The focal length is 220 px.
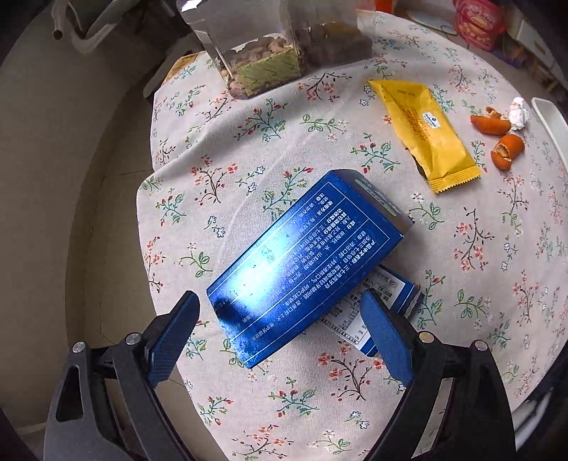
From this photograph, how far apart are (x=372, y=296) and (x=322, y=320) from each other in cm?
4.6

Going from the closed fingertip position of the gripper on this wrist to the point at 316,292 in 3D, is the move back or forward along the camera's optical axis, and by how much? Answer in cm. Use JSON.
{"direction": "back", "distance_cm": 2.7}

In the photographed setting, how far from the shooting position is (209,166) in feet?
0.661

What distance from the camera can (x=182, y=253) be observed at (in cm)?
18.8

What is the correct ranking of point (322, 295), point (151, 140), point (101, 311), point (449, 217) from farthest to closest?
point (101, 311) > point (151, 140) > point (449, 217) > point (322, 295)

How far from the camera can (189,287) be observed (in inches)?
7.08

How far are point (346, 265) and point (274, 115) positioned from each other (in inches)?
6.19

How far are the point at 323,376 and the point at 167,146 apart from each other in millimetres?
280

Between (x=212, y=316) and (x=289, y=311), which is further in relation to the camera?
(x=212, y=316)

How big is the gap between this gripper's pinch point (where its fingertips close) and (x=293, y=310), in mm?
27

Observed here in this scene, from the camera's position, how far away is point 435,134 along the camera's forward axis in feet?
0.466

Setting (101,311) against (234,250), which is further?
(101,311)

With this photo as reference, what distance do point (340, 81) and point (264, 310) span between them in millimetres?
209

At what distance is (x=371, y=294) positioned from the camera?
0.103m

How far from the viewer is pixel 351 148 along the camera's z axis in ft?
0.559

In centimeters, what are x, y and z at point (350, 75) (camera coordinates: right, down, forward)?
(7.0, -15.8, 16.5)

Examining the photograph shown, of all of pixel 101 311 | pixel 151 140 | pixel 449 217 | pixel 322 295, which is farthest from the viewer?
pixel 101 311

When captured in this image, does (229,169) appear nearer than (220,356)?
No

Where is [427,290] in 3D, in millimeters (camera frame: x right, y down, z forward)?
(114, 43, 136)

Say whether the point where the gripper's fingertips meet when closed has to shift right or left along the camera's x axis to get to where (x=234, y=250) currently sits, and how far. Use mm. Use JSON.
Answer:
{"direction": "left", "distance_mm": 37}

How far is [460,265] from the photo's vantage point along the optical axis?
0.132 m

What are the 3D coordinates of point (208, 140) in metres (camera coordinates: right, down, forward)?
(-0.069, -0.091, 0.189)

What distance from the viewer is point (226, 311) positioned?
0.380 ft

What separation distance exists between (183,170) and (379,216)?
7.49 inches

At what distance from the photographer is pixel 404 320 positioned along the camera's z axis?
0.081 metres

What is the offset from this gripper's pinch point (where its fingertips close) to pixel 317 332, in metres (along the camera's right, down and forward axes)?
(0.028, 0.037, 0.019)

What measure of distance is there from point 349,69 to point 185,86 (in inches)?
8.53
